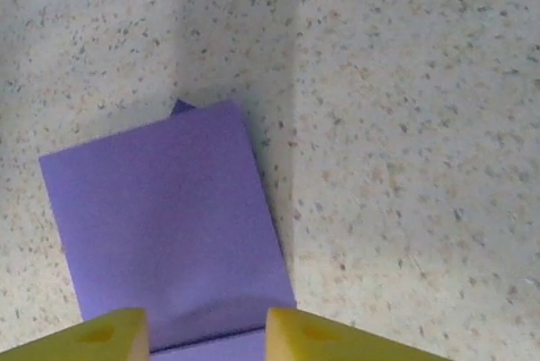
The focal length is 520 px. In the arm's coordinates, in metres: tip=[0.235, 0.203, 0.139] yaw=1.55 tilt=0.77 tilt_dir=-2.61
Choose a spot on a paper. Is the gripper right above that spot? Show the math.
Paper: pixel (160, 206)
Spot straight below the gripper: (353, 276)
Gap right in the image ≈ -0.078 m
Gap up in the image ≈ 0.029 m
Image right, in the arm's axes = (cos(yaw), sin(yaw)) = (cos(1.55), sin(1.55)) = (0.021, 1.000)
Image up, in the arm's axes = (-sin(yaw), cos(yaw)) = (-1.000, 0.021)
Move = gap right × image right + gap up × image up = -0.078 × (0.021, 1.000) + 0.029 × (-1.000, 0.021) = (-0.031, -0.077) m
Goal = tip + move = (0.235, 0.203) + (-0.031, -0.077) = (0.204, 0.126) m
Length of the move = √((-0.031)² + (-0.077)²) = 0.083 m
Lined up (within 0.02 m)? 0.083 ≥ 0.02, so no
